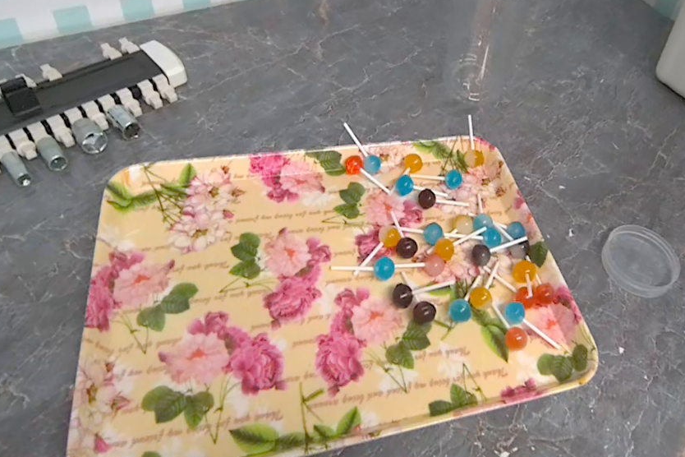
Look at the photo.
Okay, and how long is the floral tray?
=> Approx. 299 millimetres.
